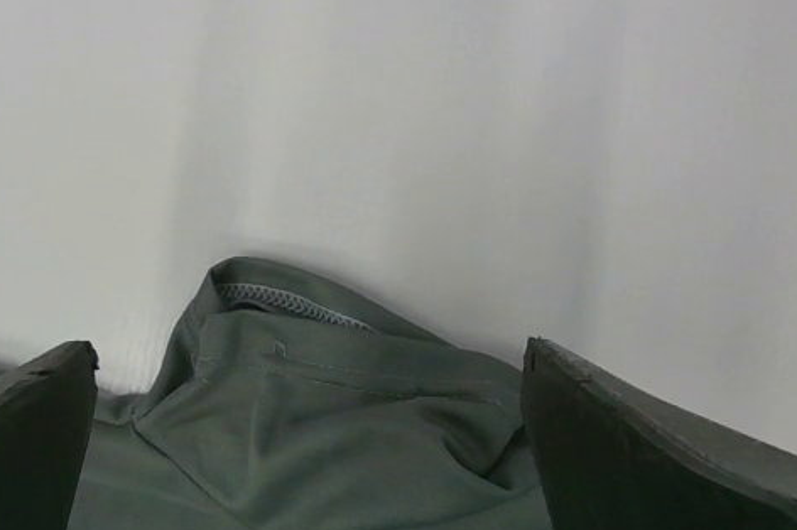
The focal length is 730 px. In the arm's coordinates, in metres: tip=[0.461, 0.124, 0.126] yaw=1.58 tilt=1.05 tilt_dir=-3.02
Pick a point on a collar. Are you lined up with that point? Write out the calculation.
Collar: at (292, 308)
Spot straight below the gripper: (366, 369)
Error right in the picture ≈ -0.027 m
Error up in the picture ≈ 0.022 m
Picture right, in the arm's axes = (cos(yaw), sin(yaw)) = (cos(1.58), sin(1.58)) = (-0.009, 1.000)
Picture up, in the arm's axes = (-sin(yaw), cos(yaw)) = (-1.000, -0.009)
Move = error right * picture right + error up * picture up = -0.027 * (-0.009, 1.000) + 0.022 * (-1.000, -0.009) = (-0.022, -0.027) m
New position = tip + move = (0.461, 0.124) + (-0.022, -0.027) = (0.439, 0.097) m
Length of the move = sqrt((-0.022)^2 + (-0.027)^2) = 0.035 m
Lined up (within 0.02 m)? 0.035 >= 0.02, so no
